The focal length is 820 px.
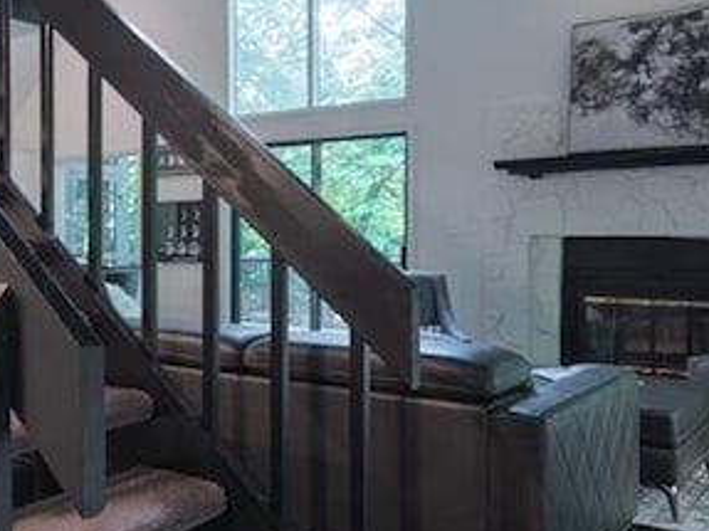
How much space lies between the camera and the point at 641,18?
547 centimetres

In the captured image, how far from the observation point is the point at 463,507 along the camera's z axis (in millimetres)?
2320

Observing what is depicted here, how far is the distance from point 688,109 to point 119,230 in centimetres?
520

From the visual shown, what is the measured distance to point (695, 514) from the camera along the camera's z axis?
3722mm

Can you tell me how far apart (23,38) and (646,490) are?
5.99 metres

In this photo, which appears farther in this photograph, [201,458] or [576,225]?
[576,225]

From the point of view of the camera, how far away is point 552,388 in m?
2.48

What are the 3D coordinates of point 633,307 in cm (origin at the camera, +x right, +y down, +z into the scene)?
(177, 25, 563)

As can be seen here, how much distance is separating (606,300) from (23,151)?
5546 mm

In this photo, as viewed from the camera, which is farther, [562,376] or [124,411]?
[562,376]

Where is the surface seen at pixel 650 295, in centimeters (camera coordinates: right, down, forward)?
(185, 17, 557)

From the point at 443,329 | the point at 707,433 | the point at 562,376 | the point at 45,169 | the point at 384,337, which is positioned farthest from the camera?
the point at 443,329

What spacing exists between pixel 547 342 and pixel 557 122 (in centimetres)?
150

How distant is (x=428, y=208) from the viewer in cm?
629

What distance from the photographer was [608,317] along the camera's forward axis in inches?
224

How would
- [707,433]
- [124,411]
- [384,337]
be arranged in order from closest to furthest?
1. [384,337]
2. [124,411]
3. [707,433]

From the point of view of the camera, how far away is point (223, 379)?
2.65 m

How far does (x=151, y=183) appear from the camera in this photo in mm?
1824

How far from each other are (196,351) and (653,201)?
3.77 metres

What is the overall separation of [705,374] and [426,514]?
102 inches

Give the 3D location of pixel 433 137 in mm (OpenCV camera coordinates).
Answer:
(571, -982, 6252)

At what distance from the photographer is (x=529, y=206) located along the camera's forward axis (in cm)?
588

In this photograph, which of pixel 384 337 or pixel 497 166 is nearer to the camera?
pixel 384 337
